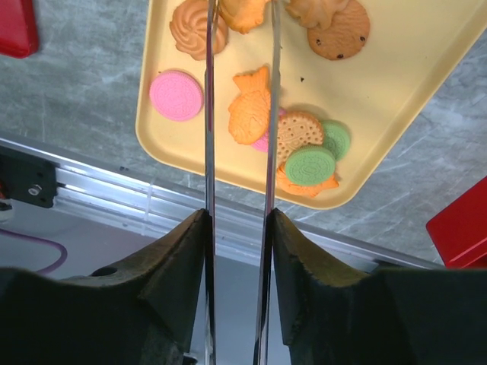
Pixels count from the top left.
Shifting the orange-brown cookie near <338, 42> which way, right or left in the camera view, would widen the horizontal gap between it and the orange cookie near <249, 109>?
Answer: right
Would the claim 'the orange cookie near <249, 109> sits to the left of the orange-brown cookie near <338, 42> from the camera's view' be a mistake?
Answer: no
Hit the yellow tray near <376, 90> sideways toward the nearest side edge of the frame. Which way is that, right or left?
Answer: right
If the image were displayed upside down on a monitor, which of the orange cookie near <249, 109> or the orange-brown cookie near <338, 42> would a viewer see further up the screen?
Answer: the orange cookie
